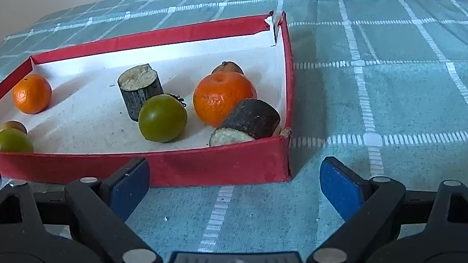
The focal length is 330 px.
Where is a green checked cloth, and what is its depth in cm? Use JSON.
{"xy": [425, 80], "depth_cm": 24.3}
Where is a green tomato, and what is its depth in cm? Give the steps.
Pixel: (162, 119)
Opposite edges: (138, 118), (187, 118)
Size in the image = 187 - 138 = 49 px
Real size ≈ 3.4 cm
Distance from the camera = focal length × real size / size in the image = 330 × 3.4 / 49 = 22.9 cm
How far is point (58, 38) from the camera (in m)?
0.531
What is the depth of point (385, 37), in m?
0.323
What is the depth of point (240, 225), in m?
0.160
